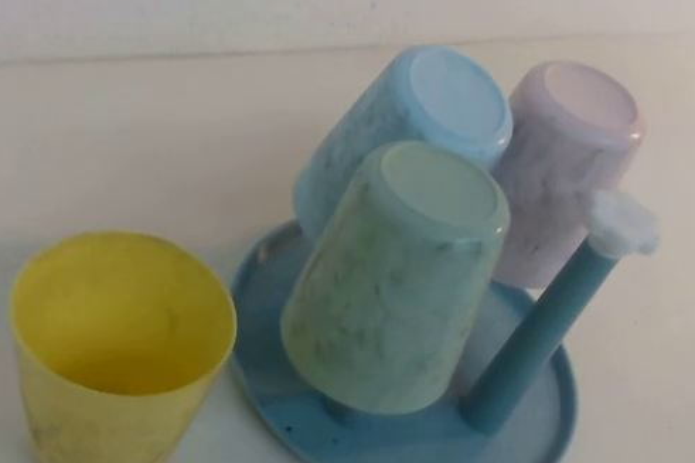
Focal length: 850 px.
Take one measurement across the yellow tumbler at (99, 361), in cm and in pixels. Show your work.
Physical span ≈ 7.8 cm
Opposite edges: (18, 373), (233, 343)
Apparent span = √((233 - 18)² + (373 - 343)²) = 217 px
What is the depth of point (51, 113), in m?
0.517
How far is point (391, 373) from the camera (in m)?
0.331
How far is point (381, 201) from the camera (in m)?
0.290
